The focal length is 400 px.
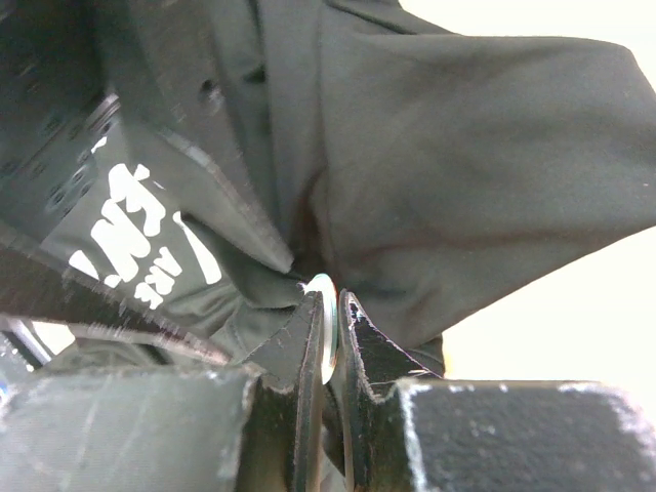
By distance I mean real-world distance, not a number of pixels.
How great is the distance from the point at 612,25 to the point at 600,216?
0.247 ft

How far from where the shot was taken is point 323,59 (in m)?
0.180

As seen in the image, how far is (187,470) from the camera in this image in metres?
0.029

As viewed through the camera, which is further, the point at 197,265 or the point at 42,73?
the point at 197,265

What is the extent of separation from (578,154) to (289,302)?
6.05 inches

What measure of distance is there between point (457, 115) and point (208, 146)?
10.5 centimetres

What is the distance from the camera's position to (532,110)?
0.519ft

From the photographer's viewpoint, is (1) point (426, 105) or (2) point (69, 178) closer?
(2) point (69, 178)

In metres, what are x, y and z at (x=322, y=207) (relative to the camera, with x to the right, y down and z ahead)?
(-0.007, -0.023, 0.207)

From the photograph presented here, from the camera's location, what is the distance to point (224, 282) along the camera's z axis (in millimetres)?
265

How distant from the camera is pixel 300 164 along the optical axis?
0.205 meters

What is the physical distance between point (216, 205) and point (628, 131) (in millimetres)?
153

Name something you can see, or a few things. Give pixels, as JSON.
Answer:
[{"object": "brooch", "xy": [326, 309]}]

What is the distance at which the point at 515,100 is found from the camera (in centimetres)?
16.0

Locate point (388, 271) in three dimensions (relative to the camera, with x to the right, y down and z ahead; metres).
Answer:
(0.027, 0.010, 0.210)

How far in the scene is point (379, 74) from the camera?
0.564 ft

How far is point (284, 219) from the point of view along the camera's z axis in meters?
0.218

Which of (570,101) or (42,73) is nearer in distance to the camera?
(42,73)
